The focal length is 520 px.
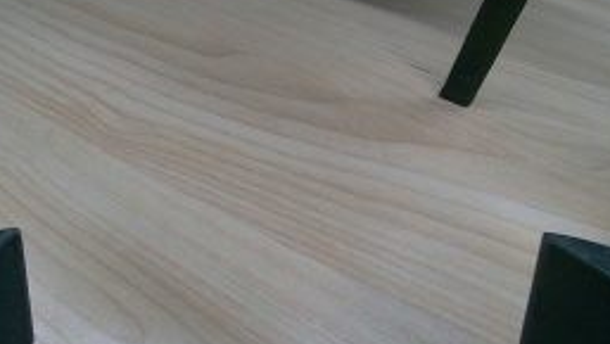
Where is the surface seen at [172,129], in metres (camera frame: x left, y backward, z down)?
(0.034, -0.128, -0.011)

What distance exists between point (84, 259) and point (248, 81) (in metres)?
0.075

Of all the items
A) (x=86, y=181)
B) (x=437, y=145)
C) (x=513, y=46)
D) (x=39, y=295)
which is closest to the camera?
(x=39, y=295)

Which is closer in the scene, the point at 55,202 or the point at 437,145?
the point at 55,202

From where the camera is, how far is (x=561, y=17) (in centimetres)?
22.7

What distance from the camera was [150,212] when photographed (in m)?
0.107

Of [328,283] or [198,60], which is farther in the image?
[198,60]

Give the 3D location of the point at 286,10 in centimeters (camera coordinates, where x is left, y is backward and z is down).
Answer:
(0.7, -18.8, -5.7)

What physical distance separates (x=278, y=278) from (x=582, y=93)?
133 millimetres

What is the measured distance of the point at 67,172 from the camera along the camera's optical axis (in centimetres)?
11.0

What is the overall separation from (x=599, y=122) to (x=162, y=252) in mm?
141

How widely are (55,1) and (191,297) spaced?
12.0cm

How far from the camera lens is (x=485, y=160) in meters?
0.146

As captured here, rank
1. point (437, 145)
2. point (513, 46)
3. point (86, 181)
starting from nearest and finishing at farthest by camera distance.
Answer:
point (86, 181), point (437, 145), point (513, 46)

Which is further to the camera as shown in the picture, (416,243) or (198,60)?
(198,60)

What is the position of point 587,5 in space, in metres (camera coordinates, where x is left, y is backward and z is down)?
(-0.117, -0.241, -0.069)

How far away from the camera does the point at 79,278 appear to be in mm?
92

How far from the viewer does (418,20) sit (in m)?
0.202

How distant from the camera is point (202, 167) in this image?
0.121 m

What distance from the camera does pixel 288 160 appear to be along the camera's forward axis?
0.129m

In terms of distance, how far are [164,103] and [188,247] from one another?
0.160 feet

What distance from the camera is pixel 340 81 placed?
16.0cm

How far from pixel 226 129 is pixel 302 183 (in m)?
0.026
